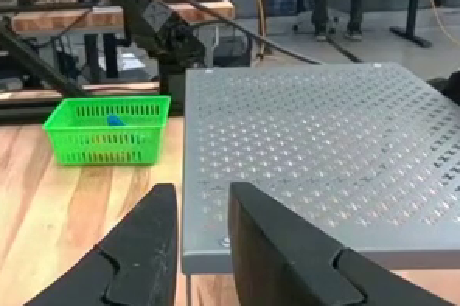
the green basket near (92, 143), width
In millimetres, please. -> 145 mm
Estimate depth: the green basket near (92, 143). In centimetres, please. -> 62.2 cm
